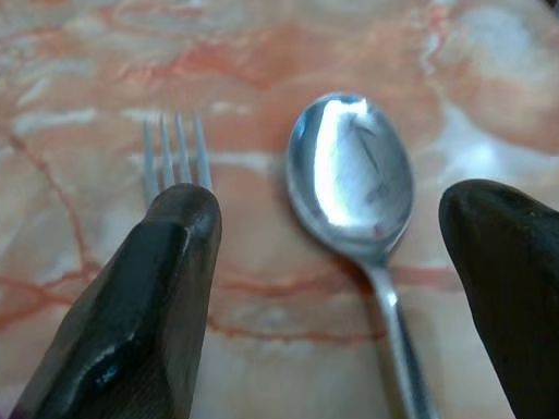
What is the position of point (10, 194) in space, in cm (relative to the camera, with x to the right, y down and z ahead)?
(-9.8, -0.5, 15.6)

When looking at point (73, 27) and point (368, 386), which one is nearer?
point (368, 386)

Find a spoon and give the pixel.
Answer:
[353, 182]

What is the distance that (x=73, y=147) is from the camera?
0.554ft

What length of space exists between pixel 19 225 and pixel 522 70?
0.198 m

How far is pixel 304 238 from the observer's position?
0.133m

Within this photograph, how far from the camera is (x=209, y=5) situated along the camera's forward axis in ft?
0.747

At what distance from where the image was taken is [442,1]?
21.2cm

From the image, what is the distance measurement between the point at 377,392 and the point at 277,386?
24mm

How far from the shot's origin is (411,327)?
114 mm

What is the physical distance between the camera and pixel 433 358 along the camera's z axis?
0.109 meters

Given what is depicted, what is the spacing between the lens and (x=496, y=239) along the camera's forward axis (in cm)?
7.9

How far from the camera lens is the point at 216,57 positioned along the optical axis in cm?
19.8

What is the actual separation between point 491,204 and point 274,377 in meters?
0.065

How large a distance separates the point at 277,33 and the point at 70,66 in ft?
0.328

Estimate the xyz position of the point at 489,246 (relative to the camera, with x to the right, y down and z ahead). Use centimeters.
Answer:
(3.8, 0.7, 8.1)

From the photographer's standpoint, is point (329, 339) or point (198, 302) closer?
point (198, 302)

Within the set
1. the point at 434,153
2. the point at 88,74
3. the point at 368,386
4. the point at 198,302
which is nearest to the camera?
the point at 198,302
